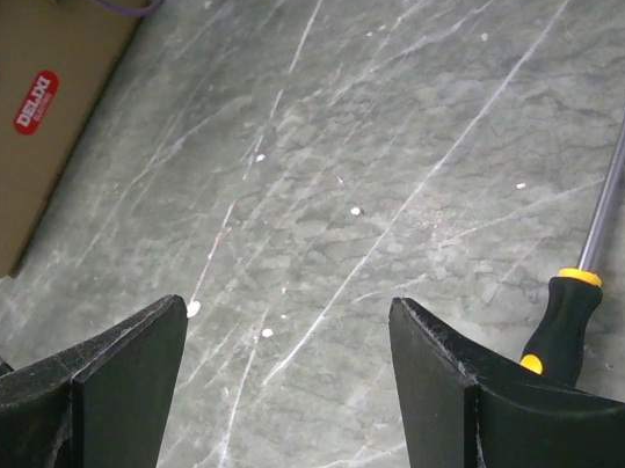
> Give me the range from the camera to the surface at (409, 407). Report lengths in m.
Close to 0.120 m.
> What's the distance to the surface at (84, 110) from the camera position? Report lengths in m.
0.610 m.
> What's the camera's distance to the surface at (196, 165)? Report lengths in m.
Close to 0.444 m.
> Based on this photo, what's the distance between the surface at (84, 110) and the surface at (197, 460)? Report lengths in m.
Best guess: 0.465 m.
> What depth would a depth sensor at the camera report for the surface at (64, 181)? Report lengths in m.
It's roughly 0.602 m from the lens.
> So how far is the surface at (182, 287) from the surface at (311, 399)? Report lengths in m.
Around 0.154 m, point to point.
